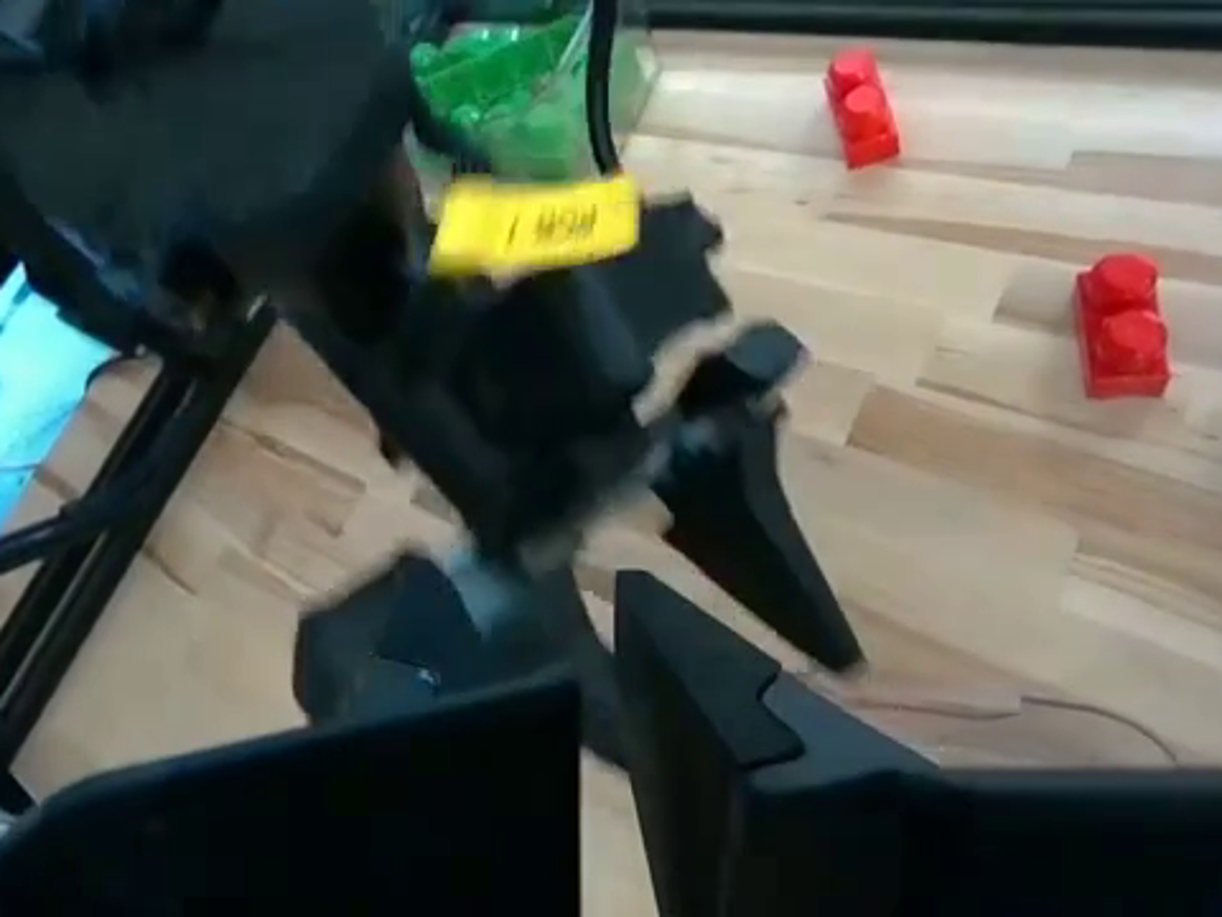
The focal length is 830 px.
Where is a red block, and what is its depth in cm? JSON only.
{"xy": [1118, 304], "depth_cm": 38.6}
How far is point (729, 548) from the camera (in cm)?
25.1
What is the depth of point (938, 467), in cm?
42.2
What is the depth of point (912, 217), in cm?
48.0
